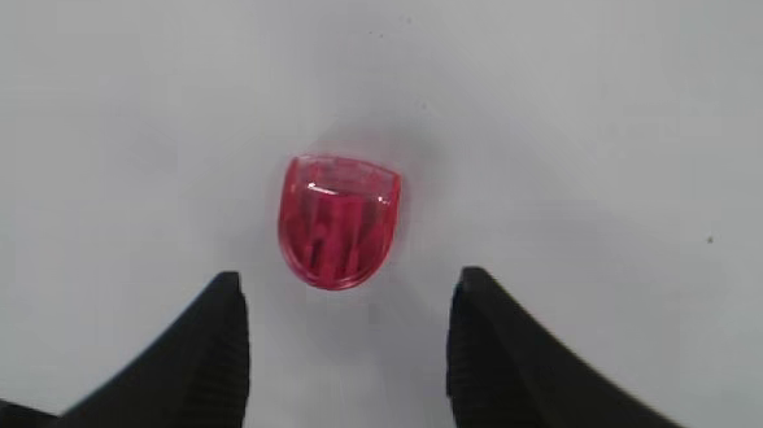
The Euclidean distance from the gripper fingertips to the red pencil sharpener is 3 in.
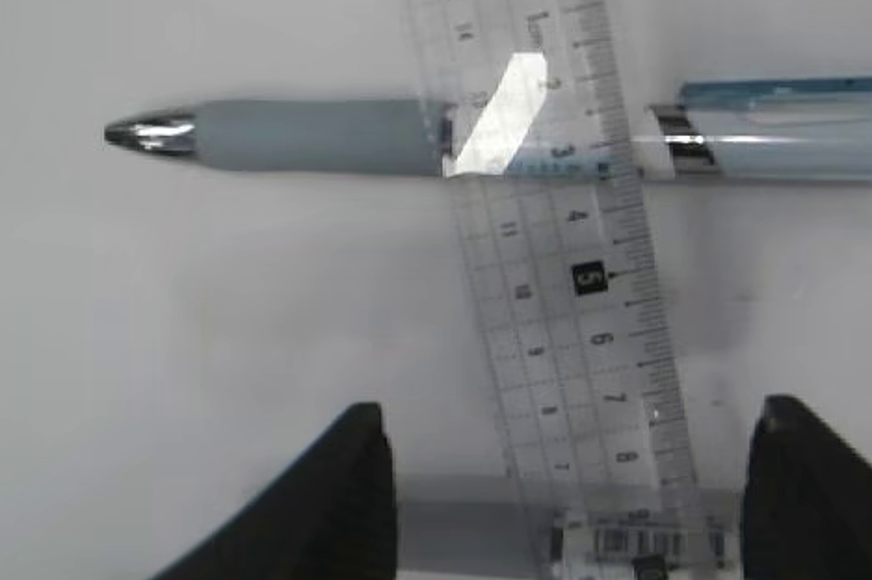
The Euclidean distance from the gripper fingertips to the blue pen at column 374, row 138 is 2 in.
